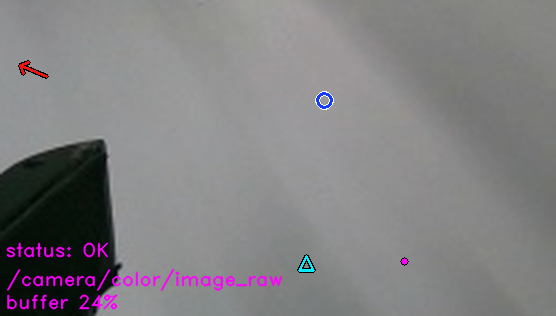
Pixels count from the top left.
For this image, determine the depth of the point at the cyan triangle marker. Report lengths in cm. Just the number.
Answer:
14.5
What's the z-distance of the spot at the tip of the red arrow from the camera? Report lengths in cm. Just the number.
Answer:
19.9
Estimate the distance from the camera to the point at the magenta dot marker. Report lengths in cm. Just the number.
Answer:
14.0
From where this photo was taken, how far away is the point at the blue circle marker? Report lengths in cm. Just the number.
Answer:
16.9
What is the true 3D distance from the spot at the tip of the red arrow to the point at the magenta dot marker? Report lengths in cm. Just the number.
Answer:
14.1
